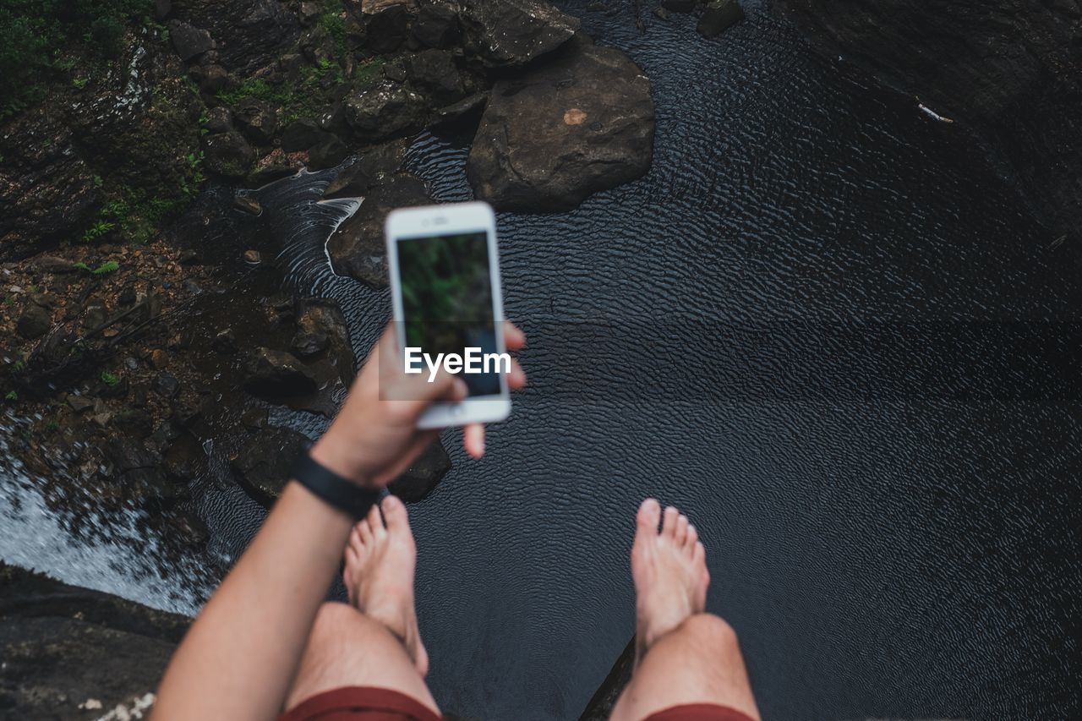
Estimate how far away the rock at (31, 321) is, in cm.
511.7
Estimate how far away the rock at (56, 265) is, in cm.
556.2
